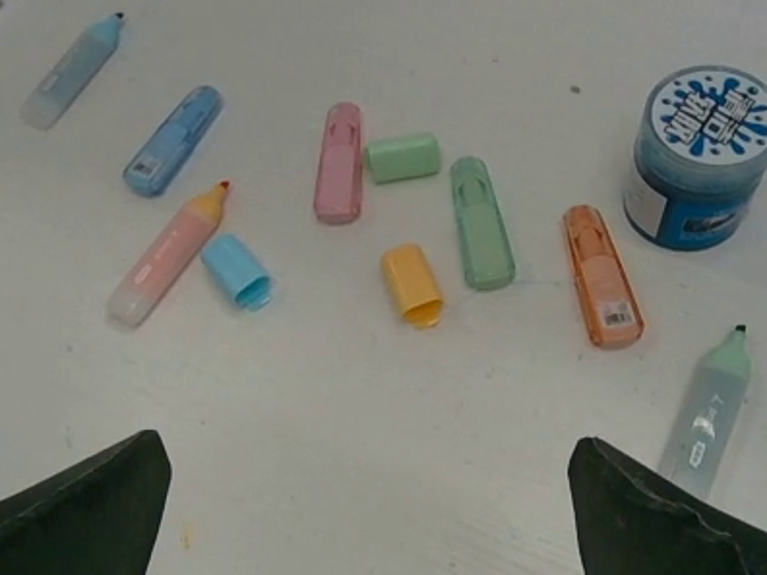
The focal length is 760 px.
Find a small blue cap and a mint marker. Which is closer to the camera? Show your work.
Small blue cap: at (241, 277), depth ~ 41.3 cm
Mint marker: at (690, 463), depth ~ 34.8 cm
Compare the depths: 34.8 < 41.3
Closer: mint marker
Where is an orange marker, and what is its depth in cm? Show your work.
Pixel: (607, 299)
Opposite edges: (576, 284), (622, 269)
Size in pixels = sqrt((622 - 576)**2 + (284 - 269)**2) = 48 px
Real size ~ 2.5 cm
Distance = focal length * real size / size in pixels = 760 * 2.5 / 48 = 39.6 cm
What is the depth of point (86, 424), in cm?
40.8
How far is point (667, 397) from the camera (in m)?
0.38
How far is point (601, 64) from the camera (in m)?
0.47
